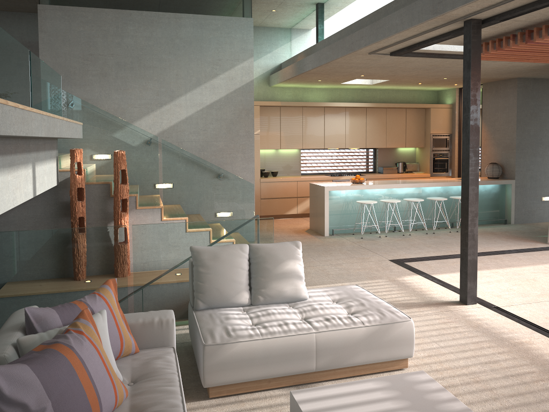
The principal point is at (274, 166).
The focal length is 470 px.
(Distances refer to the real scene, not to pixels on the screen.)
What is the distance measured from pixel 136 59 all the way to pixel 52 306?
446 centimetres

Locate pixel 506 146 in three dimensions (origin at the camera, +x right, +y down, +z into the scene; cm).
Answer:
(480, -40, 978)

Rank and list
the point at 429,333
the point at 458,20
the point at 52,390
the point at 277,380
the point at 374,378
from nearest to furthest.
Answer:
the point at 52,390 → the point at 374,378 → the point at 277,380 → the point at 429,333 → the point at 458,20

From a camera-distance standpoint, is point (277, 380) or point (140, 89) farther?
point (140, 89)

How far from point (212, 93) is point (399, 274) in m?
4.09

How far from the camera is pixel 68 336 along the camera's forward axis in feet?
7.27

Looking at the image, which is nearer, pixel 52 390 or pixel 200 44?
pixel 52 390

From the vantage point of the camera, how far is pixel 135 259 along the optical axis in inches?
170

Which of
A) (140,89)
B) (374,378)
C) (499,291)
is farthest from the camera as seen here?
(140,89)

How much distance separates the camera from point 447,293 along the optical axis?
17.5 ft

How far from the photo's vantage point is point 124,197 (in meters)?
6.01

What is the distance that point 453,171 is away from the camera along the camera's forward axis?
11482mm

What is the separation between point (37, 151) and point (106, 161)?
1.44 m

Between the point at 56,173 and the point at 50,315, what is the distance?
12.1ft

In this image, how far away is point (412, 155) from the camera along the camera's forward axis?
1193 cm

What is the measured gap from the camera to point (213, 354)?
313cm

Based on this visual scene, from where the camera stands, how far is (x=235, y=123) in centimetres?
798

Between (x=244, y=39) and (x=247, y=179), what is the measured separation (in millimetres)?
2356

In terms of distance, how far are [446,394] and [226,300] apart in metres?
1.74

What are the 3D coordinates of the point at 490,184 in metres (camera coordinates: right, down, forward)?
(4.30, 0.36, 9.42)

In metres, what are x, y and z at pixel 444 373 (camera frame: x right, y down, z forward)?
(1.26, 1.54, 3.52)

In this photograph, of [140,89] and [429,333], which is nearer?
[429,333]

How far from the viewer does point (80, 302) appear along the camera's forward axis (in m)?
2.74
